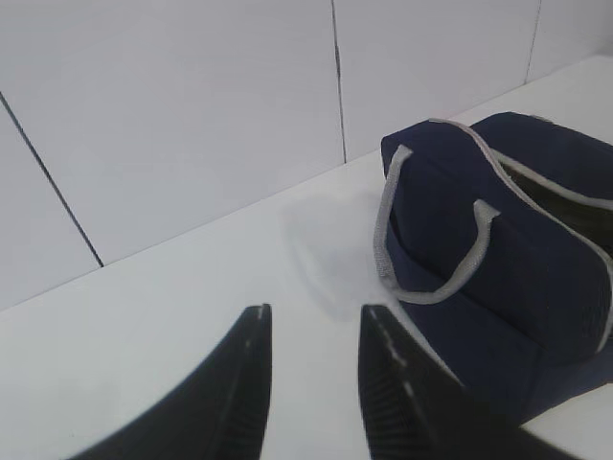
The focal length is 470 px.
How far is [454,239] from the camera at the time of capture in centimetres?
38.9

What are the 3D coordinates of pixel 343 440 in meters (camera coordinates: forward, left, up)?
(0.450, -0.035, -0.214)

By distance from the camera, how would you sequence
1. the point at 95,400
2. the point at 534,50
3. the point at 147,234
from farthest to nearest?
the point at 534,50
the point at 147,234
the point at 95,400

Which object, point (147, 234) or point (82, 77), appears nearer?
point (82, 77)

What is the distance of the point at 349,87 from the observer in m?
0.697

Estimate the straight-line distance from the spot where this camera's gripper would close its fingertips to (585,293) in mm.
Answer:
271

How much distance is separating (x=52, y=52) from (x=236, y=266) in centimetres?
32.4

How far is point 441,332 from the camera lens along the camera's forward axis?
0.456 meters

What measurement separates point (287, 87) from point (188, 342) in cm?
35.4

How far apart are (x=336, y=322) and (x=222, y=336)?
134 mm

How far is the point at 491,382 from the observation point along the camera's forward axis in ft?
1.324

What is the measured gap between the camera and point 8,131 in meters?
0.509

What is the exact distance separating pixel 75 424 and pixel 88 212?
0.819ft

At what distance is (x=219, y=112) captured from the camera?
61.6 centimetres

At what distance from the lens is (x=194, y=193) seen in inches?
26.23

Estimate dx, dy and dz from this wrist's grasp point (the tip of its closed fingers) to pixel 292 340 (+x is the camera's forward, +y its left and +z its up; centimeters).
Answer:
(41.6, 1.8, -11.2)

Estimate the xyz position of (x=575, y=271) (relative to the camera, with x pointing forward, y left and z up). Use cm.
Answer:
(30.8, -17.4, -3.7)

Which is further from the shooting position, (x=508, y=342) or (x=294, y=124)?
(x=294, y=124)

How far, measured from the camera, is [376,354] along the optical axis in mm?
94

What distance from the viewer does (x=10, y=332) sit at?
59.7 cm

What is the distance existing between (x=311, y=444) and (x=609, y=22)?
94.7 centimetres

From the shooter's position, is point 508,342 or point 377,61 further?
point 377,61

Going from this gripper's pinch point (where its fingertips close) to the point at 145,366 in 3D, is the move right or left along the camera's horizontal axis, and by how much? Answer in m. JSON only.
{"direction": "left", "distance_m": 0.185}

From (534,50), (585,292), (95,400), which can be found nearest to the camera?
(585,292)

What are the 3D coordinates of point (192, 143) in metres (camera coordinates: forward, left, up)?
(0.622, 0.150, 0.094)

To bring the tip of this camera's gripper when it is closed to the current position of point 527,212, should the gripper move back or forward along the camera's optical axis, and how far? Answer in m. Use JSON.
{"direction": "forward", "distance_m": 0.214}

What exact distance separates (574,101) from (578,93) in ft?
0.098
